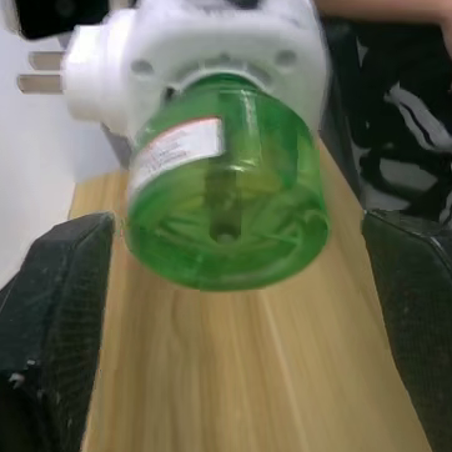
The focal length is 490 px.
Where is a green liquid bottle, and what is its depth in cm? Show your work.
Position in the image: (229, 215)
Endpoints: (129, 182), (320, 182)
Span in the image = 320 − 129 = 191 px
Real span ≈ 4.3 cm
Distance from the camera = focal length × real span / span in the image = 490 × 4.3 / 191 = 11.0 cm
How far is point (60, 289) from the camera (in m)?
0.07
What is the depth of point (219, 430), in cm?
31.5
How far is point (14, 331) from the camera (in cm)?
6.1
